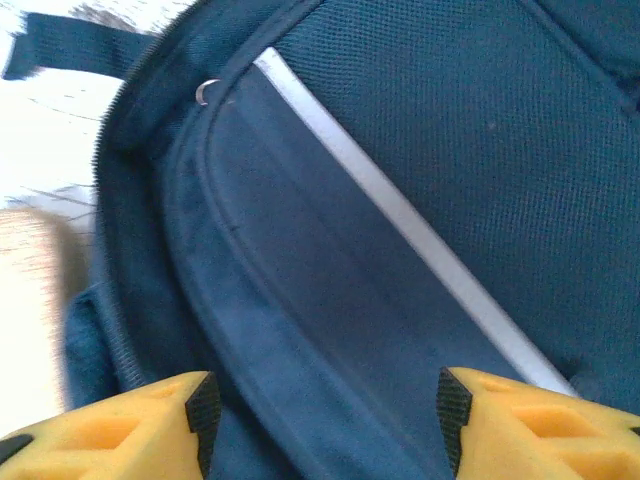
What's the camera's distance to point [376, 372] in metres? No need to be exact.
0.15 meters.
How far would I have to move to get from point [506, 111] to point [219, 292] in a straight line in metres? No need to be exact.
0.13 meters.
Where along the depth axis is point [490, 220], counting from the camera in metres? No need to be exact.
0.15 meters.
